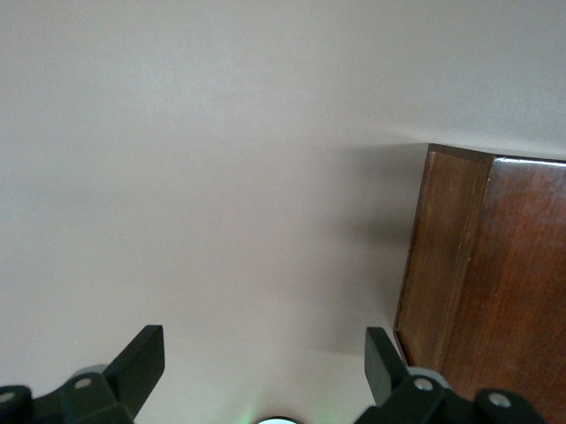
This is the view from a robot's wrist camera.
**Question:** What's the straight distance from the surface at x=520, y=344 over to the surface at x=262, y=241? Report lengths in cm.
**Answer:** Roughly 39.7 centimetres in a straight line.

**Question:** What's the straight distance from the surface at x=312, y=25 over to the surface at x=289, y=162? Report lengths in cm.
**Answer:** Roughly 21.2 centimetres in a straight line.

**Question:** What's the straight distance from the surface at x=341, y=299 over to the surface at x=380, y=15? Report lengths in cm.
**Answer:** Roughly 46.9 centimetres in a straight line.

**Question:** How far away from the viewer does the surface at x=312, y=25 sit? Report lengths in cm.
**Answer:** The surface at x=312, y=25 sits about 51.8 centimetres away.

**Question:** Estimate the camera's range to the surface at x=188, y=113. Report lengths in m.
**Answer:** Depth: 0.568 metres.

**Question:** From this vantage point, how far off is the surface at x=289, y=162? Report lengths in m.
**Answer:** I'd say 0.574 metres.

